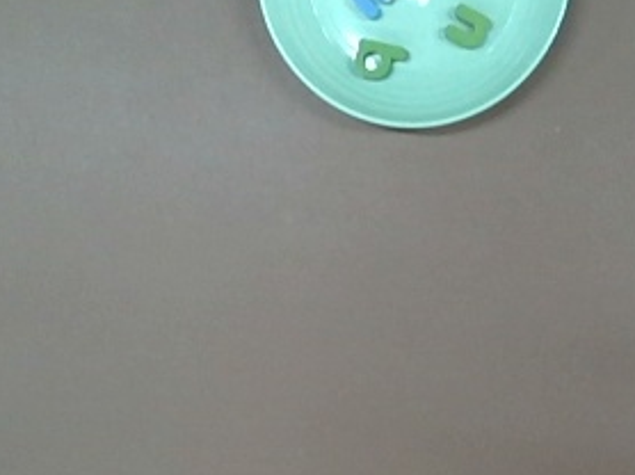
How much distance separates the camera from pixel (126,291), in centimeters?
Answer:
Approximately 63.7 centimeters.
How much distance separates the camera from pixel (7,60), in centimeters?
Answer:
Approximately 64.3 centimeters.
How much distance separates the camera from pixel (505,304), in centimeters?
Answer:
Approximately 59.8 centimeters.
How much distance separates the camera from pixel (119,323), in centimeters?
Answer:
Approximately 63.8 centimeters.
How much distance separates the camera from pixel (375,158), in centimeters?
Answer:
Approximately 60.8 centimeters.
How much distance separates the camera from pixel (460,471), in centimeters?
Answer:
Approximately 60.6 centimeters.
